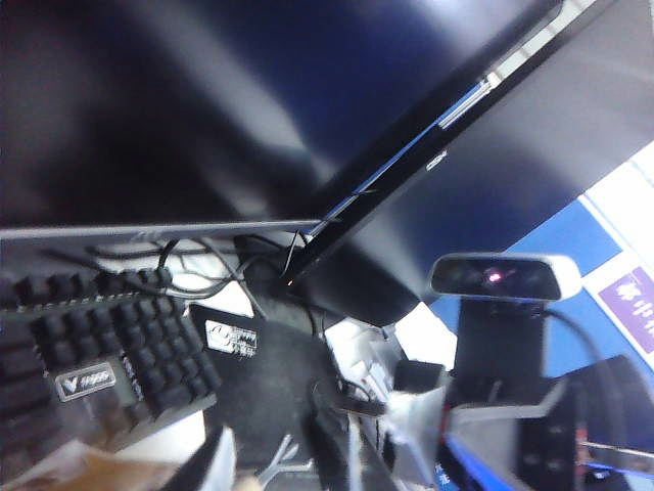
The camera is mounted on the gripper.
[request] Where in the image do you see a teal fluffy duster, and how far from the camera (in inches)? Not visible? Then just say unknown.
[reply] unknown
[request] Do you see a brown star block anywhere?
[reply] no
[request] Say the depth of the webcam. Round it. Not visible? Then just say unknown.
[reply] It's about 10 in away.
[request] The surface at [487, 76] or the surface at [11, 390], farther from camera?
[reply] The surface at [487, 76] is the more distant one.
